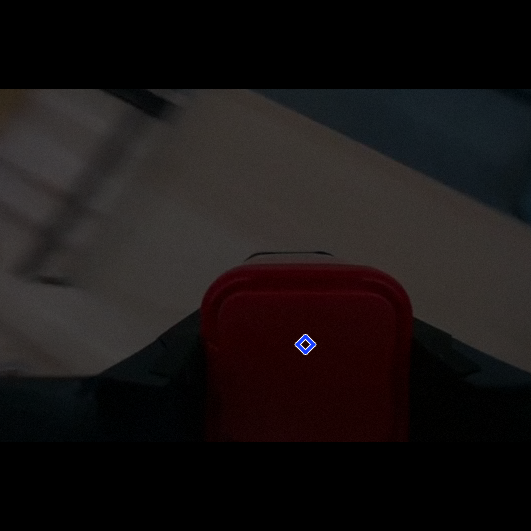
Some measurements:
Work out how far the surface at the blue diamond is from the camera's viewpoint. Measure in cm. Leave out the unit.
7
